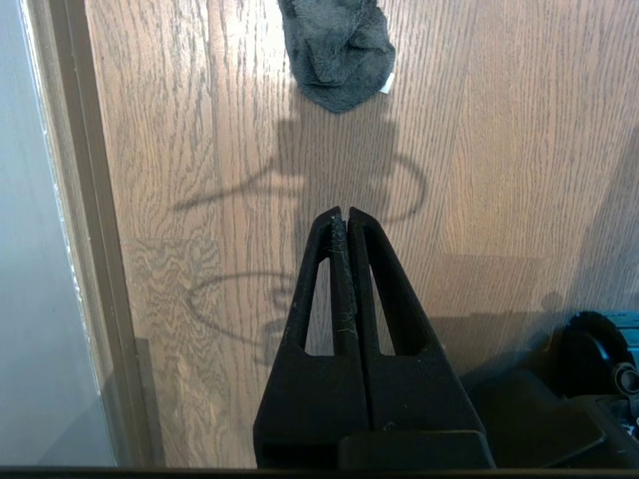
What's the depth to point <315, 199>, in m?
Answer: 0.488m
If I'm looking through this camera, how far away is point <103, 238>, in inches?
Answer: 18.3in
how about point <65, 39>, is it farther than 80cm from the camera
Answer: no
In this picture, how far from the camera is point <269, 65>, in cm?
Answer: 43.1cm
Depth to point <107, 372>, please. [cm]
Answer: 49.9cm
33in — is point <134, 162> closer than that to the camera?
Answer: yes
